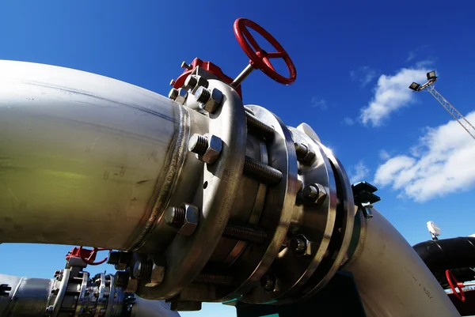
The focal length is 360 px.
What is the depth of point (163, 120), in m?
0.540
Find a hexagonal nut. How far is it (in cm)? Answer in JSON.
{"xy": [190, 220], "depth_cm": 47.9}
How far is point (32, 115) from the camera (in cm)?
44.9
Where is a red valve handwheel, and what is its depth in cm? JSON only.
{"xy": [261, 54], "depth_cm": 88.4}
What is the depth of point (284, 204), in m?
0.557
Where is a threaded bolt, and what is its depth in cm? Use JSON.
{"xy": [245, 233], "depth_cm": 54.9}
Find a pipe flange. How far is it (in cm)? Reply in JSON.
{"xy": [212, 198], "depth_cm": 48.3}
